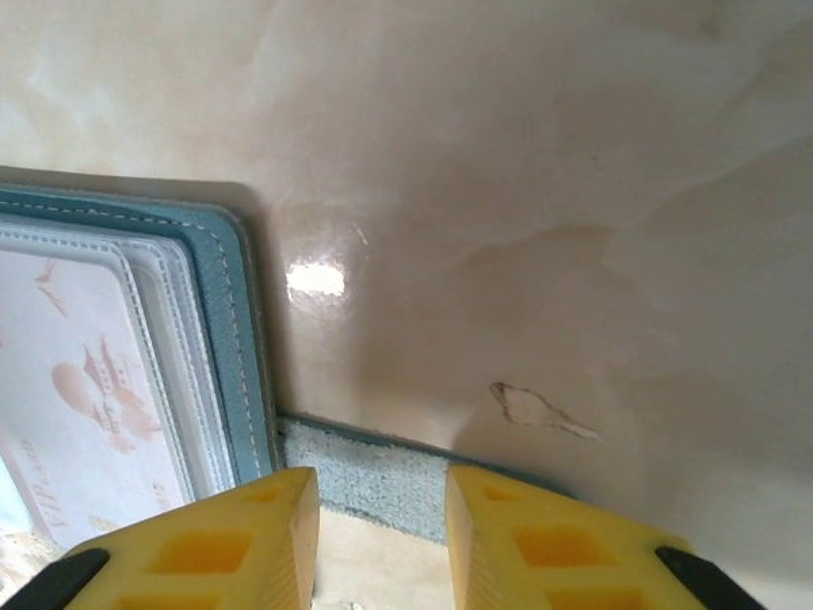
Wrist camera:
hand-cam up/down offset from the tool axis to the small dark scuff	up by 0.020 m
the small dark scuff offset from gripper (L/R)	right by 0.024 m
